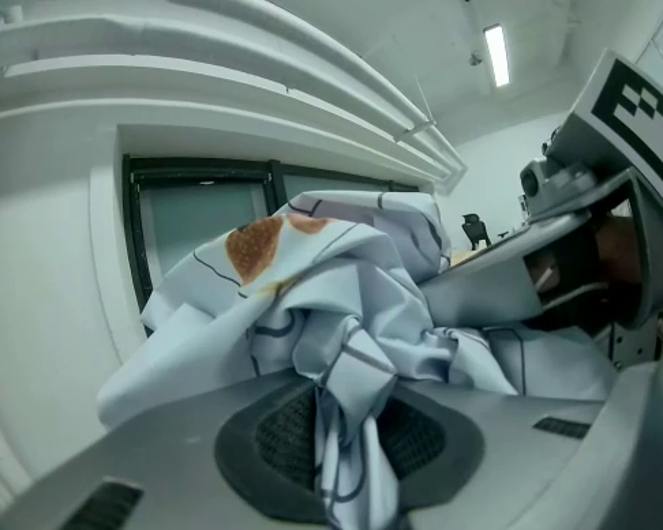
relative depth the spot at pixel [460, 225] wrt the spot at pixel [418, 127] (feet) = 6.1
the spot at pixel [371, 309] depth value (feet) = 0.3
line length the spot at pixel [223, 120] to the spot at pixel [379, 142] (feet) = 4.6
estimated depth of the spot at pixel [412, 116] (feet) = 4.4
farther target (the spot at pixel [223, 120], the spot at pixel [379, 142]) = spot at pixel [379, 142]
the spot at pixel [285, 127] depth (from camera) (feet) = 3.6
